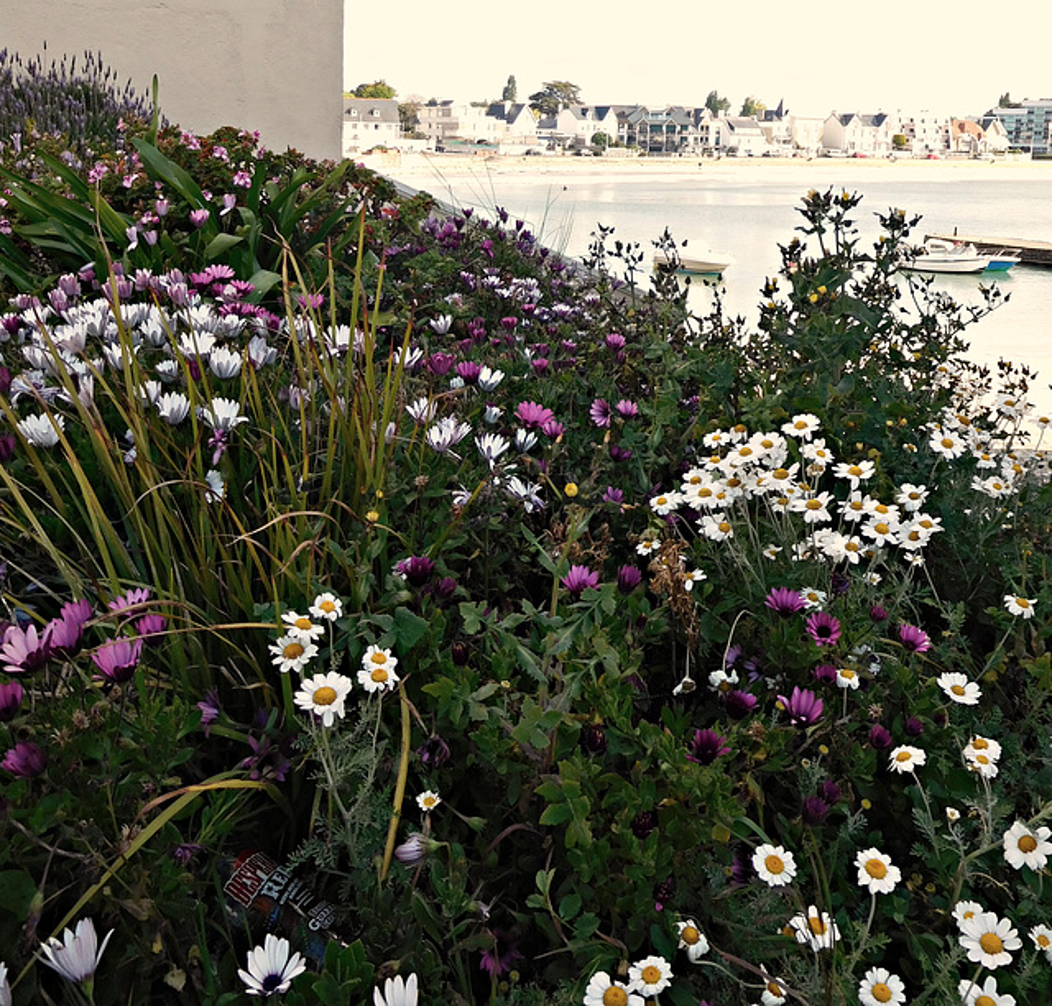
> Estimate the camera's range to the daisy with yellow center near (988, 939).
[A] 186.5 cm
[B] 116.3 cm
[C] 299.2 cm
B
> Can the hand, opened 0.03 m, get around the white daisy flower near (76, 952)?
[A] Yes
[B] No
B
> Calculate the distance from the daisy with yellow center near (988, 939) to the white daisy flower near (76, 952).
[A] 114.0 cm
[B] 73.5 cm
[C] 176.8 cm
B
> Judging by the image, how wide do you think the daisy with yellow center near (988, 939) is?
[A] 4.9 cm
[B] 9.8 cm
A
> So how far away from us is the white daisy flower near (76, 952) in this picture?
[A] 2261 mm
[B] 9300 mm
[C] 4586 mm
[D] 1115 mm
D
